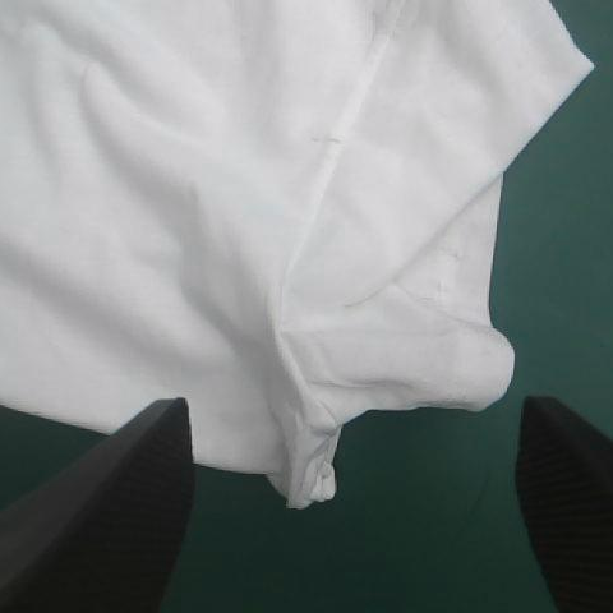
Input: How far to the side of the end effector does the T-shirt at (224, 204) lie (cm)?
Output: Left 5.0 cm
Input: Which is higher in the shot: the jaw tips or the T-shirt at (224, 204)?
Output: The T-shirt at (224, 204)
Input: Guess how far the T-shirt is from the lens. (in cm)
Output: About 25.7 cm
